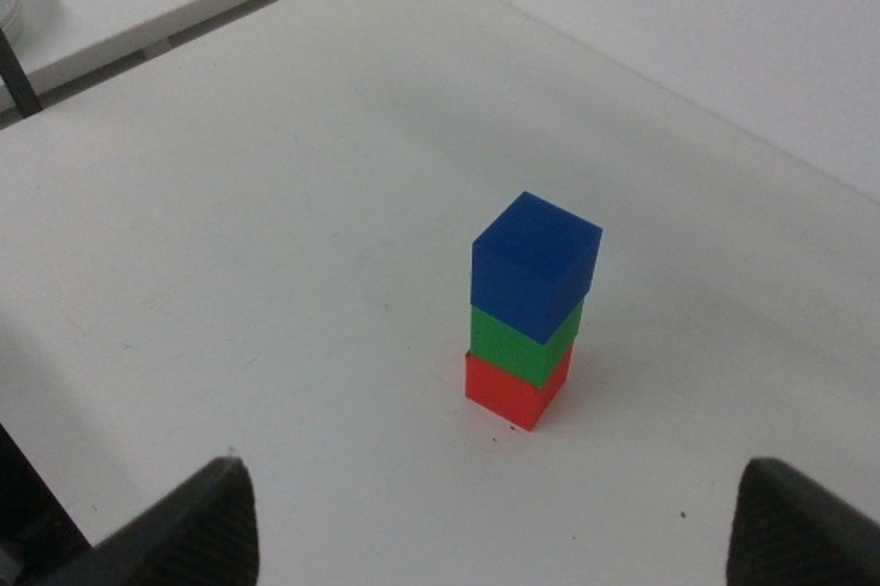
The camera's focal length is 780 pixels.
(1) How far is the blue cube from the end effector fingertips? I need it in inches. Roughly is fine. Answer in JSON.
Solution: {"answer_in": 11}
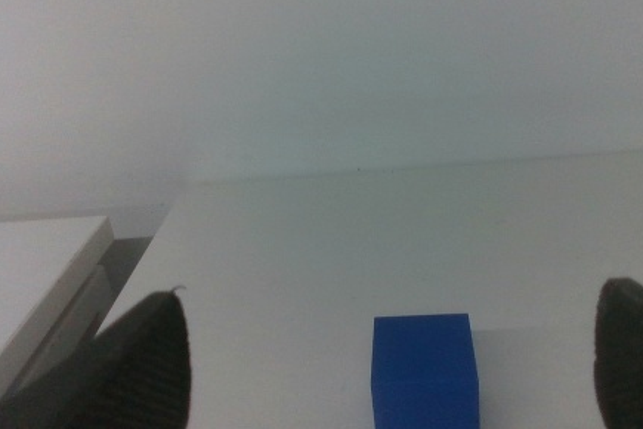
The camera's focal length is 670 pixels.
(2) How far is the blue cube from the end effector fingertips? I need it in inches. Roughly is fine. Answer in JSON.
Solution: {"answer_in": 8}
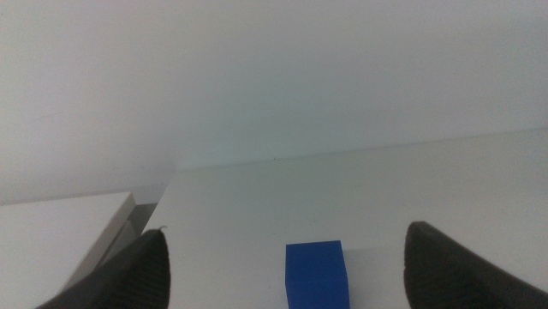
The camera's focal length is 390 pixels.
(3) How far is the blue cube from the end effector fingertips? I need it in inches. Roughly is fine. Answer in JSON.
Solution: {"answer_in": 8}
